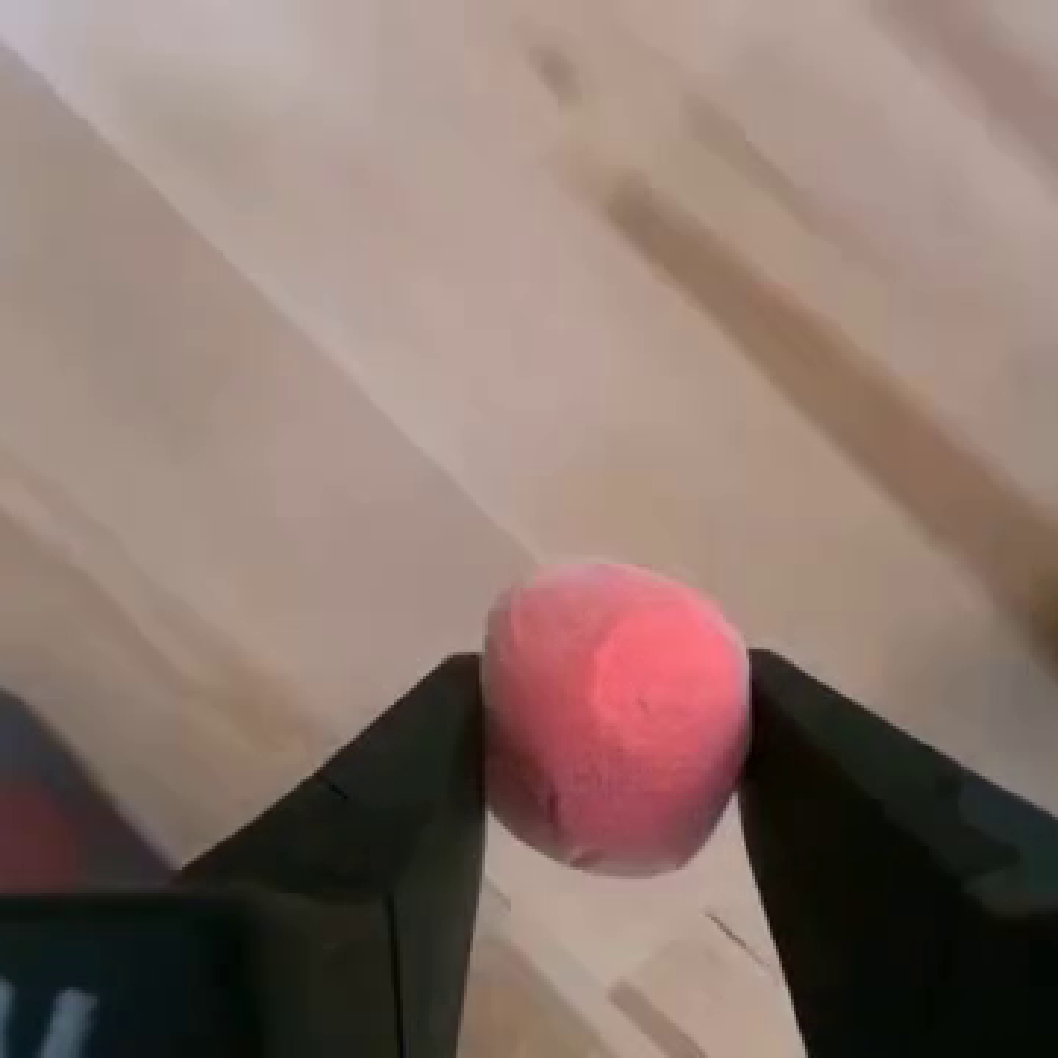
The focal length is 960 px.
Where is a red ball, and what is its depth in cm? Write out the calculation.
Location: (618, 703)
Edges: (615, 565), (615, 871)
Span in the image = 871 - 565 = 306 px
Actual span ≈ 3.1 cm
Depth = focal length * actual span / span in the image = 960 * 3.1 / 306 = 9.7 cm
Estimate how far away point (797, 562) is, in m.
0.141
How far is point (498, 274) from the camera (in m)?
0.142
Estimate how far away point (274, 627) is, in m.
0.159
